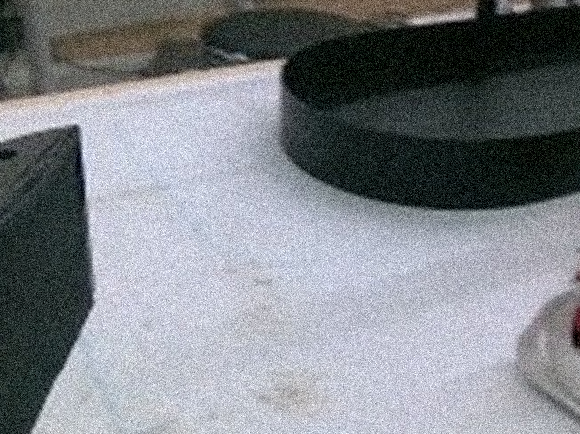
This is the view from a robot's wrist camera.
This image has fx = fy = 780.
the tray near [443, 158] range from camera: 29cm
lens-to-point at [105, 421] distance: 21cm
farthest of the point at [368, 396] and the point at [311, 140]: the point at [311, 140]
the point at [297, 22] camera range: 139cm
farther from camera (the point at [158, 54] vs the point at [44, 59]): the point at [158, 54]
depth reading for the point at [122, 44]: 259cm
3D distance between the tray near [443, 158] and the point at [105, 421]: 16cm
